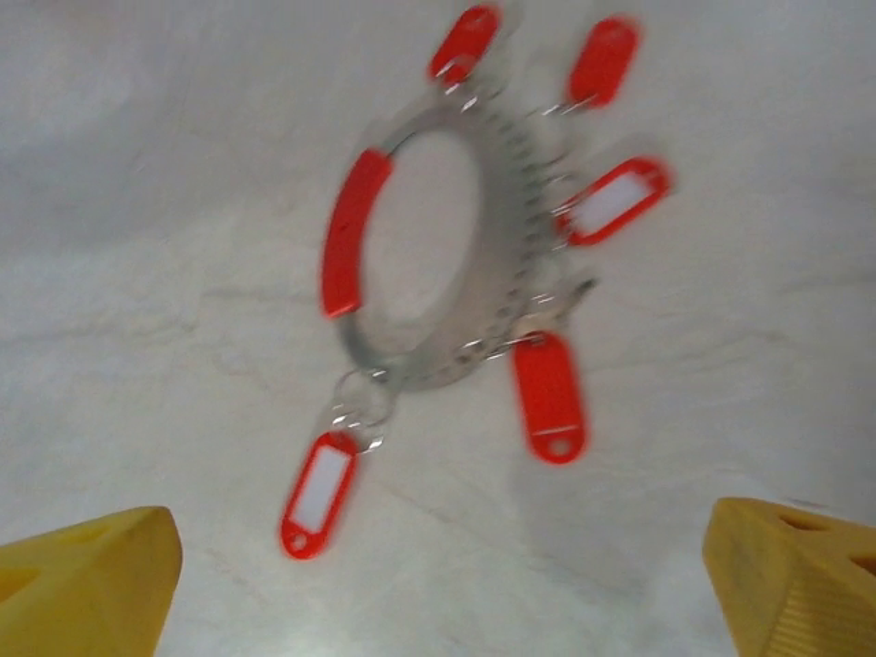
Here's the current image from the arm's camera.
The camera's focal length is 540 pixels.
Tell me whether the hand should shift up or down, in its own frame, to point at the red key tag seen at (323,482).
down
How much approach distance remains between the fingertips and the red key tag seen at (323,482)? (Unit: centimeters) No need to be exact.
approx. 9 cm
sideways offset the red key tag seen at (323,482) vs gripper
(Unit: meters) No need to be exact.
left by 0.04 m
